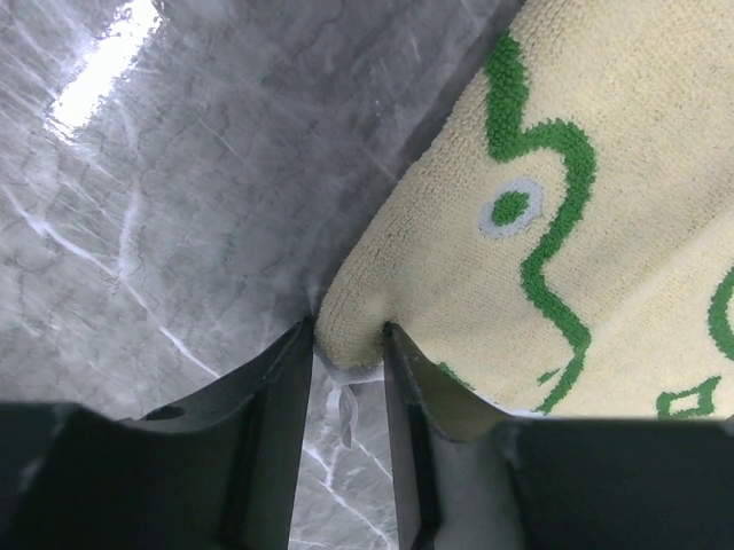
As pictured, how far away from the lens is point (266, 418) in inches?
3.10

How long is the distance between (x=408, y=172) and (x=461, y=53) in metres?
0.030

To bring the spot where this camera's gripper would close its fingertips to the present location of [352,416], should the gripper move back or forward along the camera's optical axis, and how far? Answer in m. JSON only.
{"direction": "forward", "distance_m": 0.038}

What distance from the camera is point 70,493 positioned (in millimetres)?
33

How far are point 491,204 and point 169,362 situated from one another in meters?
0.115

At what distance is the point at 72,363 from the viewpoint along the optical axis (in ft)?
0.471

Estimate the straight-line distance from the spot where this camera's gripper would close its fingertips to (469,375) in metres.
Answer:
0.051

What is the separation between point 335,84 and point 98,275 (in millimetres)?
84

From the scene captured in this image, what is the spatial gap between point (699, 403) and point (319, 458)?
184 mm

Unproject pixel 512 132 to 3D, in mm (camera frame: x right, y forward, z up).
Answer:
(35, 106, 35)

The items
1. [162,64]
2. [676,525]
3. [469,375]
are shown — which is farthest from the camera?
[469,375]

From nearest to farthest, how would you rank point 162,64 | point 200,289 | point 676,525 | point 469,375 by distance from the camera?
point 676,525
point 162,64
point 200,289
point 469,375

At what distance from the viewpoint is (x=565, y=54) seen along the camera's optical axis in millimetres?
97

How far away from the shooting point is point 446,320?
149 millimetres

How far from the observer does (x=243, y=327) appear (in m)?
0.146

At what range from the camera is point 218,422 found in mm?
66

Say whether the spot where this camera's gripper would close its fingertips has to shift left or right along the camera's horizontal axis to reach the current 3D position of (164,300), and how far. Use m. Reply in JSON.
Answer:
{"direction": "left", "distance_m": 0.054}

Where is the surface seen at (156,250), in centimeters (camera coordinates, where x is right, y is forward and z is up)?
(-5.8, 12.3, 0.8)

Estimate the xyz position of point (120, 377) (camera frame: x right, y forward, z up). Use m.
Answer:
(-0.083, 0.151, -0.034)

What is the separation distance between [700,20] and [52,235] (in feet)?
0.542

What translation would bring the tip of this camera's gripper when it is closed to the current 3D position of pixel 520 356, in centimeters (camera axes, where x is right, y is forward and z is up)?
(6.2, 1.4, -1.1)

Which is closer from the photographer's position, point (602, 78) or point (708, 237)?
point (602, 78)

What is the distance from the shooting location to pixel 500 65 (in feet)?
0.321

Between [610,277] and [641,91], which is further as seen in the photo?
[610,277]

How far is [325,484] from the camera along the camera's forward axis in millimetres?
219

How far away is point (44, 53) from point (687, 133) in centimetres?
15.3

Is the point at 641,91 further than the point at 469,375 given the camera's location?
No
